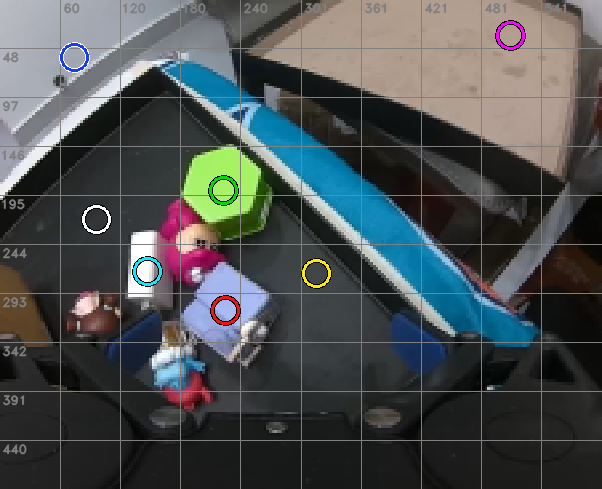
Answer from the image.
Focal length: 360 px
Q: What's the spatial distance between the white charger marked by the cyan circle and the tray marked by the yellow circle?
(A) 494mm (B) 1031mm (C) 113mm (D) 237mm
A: (C)
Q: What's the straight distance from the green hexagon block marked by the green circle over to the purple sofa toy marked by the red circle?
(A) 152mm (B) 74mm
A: (B)
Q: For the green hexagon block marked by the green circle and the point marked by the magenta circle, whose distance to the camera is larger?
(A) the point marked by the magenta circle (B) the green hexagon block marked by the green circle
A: (A)
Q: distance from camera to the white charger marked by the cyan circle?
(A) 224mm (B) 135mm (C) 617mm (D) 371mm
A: (A)
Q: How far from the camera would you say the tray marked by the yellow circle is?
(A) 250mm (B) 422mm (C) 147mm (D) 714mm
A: (A)
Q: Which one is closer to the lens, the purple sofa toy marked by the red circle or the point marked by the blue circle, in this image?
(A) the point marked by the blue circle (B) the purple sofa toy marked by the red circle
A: (B)
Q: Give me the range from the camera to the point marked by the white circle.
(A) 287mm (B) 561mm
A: (A)
